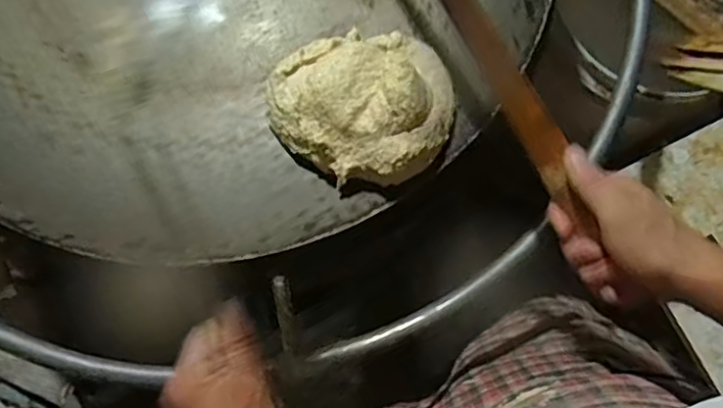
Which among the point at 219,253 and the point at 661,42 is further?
the point at 661,42

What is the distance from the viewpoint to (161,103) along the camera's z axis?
0.534 meters

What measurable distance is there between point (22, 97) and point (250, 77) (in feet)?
0.636

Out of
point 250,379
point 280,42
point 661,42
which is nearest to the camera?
point 250,379

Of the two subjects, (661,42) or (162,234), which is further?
(661,42)

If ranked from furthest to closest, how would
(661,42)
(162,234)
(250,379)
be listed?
(661,42) → (162,234) → (250,379)

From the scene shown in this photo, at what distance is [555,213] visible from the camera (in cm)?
45.7

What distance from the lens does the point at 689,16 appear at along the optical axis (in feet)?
2.712

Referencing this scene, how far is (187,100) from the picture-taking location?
537 mm

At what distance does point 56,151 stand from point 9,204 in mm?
58

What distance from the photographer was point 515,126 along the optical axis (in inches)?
18.21

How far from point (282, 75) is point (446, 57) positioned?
0.141 meters

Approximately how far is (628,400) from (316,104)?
0.303m

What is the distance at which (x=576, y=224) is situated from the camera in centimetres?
44.8

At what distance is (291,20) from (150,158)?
170 millimetres

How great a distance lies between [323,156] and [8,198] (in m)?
0.264

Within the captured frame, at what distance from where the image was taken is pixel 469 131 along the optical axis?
53.4 cm

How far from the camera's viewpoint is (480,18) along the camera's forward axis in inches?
18.06

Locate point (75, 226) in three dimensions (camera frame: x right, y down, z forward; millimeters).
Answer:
(-233, 19, 507)

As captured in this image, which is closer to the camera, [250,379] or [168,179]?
[250,379]

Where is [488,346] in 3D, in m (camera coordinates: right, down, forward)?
(0.123, 0.140, 0.601)

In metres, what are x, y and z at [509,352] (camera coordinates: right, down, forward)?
(0.139, 0.140, 0.577)

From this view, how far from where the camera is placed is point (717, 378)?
2.120ft
